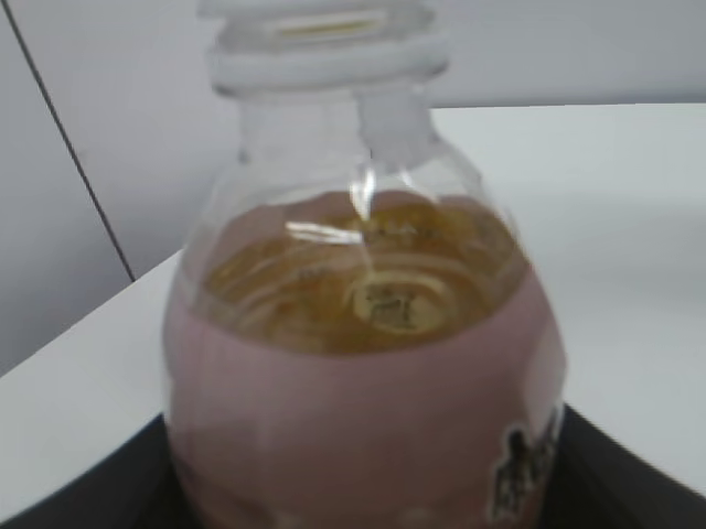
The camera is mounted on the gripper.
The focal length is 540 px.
which one closer to camera, pixel (645, 348) or pixel (53, 328)?

pixel (645, 348)

For this image, determine the depth of pixel (120, 418). Answer in centimeters. Round it. Spell it out.

thirty-one centimetres

Estimate how far from the lens pixel (13, 483) is. Answer in centimeters. Round it. Spell it out.

twenty-nine centimetres

How much farther into the scene does pixel (226, 97) lie than pixel (684, 135), in centimeters? Round it. Spell it out.

ten centimetres

